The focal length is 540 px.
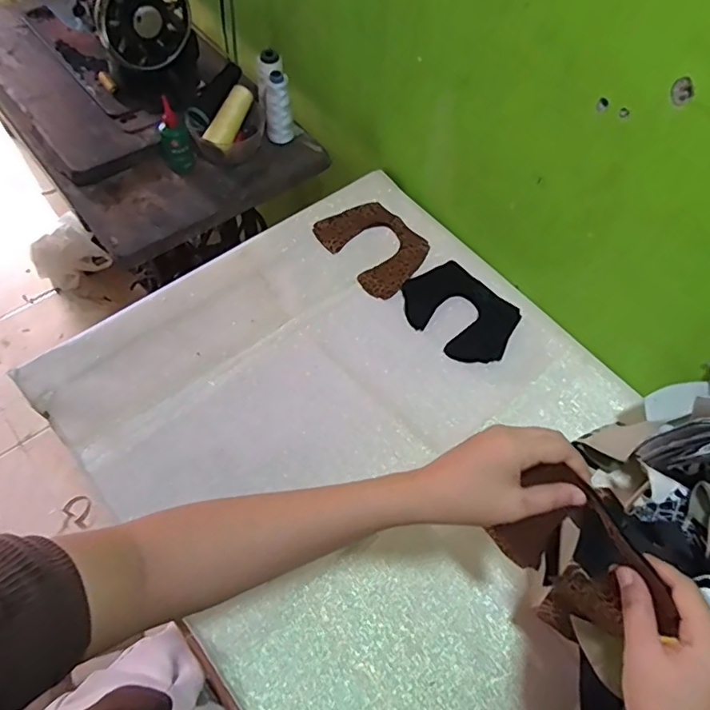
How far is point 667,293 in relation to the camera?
0.588 m

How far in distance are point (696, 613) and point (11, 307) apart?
171.9 cm

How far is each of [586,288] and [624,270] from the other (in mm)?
67

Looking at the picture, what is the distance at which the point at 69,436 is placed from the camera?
63.4cm

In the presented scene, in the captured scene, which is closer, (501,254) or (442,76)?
(442,76)

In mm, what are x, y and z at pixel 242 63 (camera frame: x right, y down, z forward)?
(-213, -552, 1015)

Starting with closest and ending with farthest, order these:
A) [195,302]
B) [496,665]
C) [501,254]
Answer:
[496,665] < [195,302] < [501,254]

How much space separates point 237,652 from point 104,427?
11.85 inches

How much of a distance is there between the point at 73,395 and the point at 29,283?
3.678 feet

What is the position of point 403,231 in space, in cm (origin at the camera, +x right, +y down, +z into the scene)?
(7.3, -18.7, 81.1)

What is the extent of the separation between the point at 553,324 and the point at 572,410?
0.132 m

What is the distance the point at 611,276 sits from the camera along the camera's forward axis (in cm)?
63.3

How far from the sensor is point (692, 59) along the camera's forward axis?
458 mm

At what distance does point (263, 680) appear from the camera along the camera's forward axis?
1.714 feet

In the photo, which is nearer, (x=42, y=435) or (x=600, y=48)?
(x=600, y=48)

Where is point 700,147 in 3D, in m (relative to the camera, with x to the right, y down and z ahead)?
(0.316, -0.189, 0.489)

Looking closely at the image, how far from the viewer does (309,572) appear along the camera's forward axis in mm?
574

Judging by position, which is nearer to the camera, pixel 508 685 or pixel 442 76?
pixel 508 685

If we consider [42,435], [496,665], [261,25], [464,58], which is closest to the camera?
[496,665]

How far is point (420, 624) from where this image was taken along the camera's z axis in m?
0.555

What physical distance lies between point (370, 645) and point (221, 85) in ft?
2.699

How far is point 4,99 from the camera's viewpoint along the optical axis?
88.9cm

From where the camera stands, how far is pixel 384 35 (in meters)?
0.743
